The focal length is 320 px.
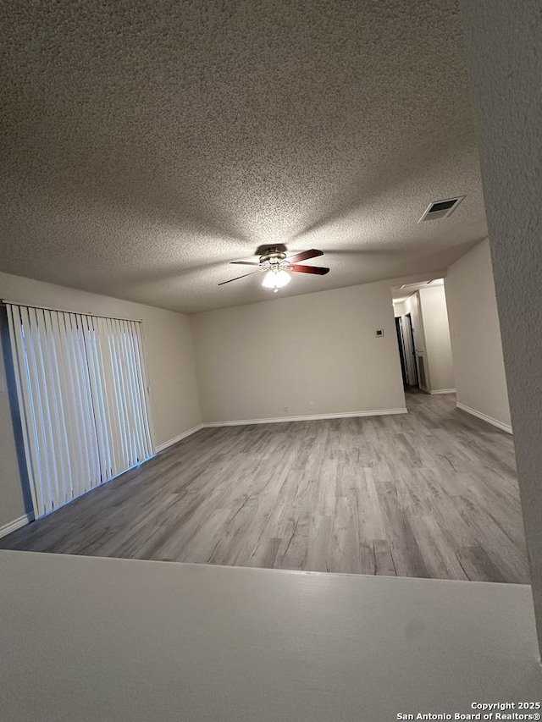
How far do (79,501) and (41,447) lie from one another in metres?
0.73

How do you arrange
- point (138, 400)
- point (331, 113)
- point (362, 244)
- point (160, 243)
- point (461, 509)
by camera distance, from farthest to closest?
point (138, 400)
point (362, 244)
point (160, 243)
point (461, 509)
point (331, 113)

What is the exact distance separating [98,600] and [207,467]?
3506 millimetres

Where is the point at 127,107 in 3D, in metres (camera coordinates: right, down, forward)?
(-0.61, -1.07, 1.35)

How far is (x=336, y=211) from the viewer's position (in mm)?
2600

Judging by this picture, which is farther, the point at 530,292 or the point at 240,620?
the point at 240,620

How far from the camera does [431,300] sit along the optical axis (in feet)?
23.6

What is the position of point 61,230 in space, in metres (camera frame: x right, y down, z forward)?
(-1.56, -0.97, 2.38)

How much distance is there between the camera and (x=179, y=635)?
0.58m

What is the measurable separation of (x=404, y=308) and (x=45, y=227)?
8.58 meters

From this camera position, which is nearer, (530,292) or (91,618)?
(530,292)

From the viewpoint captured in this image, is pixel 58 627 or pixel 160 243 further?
pixel 160 243

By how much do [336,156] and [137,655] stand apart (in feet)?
7.28

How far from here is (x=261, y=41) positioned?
44.7 inches

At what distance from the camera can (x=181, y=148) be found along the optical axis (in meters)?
1.64

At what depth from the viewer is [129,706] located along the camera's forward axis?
18.0 inches

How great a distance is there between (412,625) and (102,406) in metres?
4.33

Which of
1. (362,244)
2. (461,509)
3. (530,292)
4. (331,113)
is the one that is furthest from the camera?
(362,244)

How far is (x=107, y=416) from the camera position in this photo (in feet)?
13.7

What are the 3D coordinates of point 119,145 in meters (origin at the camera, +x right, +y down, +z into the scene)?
(-0.74, -1.06, 1.56)

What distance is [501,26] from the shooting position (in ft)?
1.40

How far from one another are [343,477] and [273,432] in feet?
7.88

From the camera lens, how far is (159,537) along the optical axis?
7.95 ft
